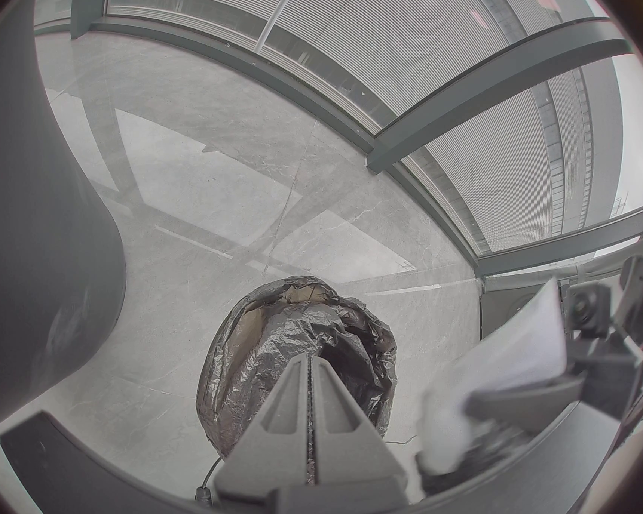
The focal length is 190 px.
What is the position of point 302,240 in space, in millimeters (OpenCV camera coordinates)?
(-48, -42, 492)

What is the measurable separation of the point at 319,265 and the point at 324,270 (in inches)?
0.71

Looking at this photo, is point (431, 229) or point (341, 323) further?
point (431, 229)

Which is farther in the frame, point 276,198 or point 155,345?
point 276,198

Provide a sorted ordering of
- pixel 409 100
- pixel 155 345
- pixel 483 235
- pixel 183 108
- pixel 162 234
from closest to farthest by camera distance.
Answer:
pixel 155 345 < pixel 162 234 < pixel 183 108 < pixel 409 100 < pixel 483 235

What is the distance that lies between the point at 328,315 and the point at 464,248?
1.524 m

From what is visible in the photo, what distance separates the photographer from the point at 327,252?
1.747 feet

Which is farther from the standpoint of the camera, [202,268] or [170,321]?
[202,268]

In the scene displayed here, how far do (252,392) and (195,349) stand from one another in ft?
0.825

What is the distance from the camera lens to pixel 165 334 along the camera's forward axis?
0.271 meters

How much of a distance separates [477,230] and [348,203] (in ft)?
3.801

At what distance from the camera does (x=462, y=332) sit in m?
1.070

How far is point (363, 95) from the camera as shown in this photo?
2.002 ft

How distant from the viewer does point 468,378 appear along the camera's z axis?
1072mm

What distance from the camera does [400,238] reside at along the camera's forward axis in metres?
0.771

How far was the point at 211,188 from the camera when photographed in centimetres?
37.7

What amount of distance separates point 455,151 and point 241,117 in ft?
2.828

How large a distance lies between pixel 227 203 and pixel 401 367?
761 millimetres

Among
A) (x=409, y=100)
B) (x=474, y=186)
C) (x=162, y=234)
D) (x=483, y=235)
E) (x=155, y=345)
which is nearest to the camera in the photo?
(x=155, y=345)

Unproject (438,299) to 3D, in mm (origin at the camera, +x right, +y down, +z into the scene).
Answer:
(603, 214, 898)

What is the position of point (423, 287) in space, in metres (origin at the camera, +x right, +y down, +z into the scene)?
(0.465, 0.138, 0.819)

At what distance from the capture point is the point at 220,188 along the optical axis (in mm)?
390

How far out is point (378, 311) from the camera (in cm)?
60.5
